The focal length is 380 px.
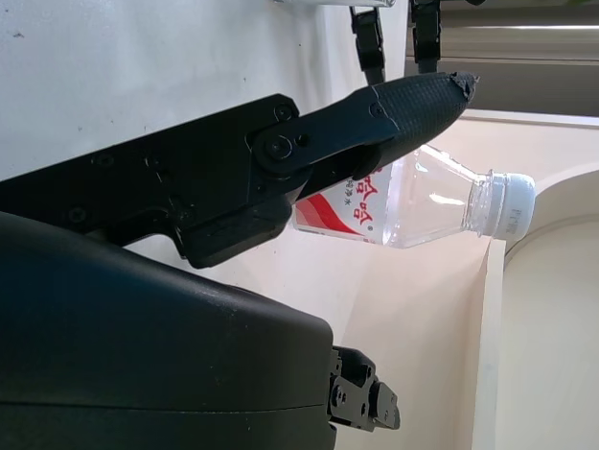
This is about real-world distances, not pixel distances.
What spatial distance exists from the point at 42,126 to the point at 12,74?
0.057ft

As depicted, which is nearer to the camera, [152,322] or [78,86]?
[152,322]

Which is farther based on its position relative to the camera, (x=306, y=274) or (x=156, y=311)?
(x=306, y=274)

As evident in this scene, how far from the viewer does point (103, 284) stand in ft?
0.176

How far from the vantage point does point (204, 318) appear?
6.4 centimetres

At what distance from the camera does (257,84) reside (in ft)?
0.866

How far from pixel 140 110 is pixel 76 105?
0.033m

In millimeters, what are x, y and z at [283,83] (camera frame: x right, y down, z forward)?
(-13, -112, 299)

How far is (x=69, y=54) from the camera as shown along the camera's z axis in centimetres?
13.7

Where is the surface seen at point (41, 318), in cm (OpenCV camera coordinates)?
(-3.3, 1.2, 4.8)

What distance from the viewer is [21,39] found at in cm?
12.2

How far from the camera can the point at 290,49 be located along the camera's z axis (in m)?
0.300

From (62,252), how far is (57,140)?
109 mm

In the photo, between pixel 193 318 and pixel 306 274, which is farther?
pixel 306 274

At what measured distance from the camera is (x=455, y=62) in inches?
67.44

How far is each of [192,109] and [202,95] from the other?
12 mm

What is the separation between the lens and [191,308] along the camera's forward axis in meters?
0.062

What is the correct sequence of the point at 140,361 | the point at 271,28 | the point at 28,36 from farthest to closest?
the point at 271,28 → the point at 28,36 → the point at 140,361

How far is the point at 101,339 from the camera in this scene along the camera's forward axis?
0.053 metres

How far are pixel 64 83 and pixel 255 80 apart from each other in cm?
14.3

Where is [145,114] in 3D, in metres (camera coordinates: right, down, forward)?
(-0.071, -0.051, 0.175)

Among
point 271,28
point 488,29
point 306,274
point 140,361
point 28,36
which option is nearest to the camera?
point 140,361

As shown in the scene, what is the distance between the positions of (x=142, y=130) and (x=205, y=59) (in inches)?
2.46
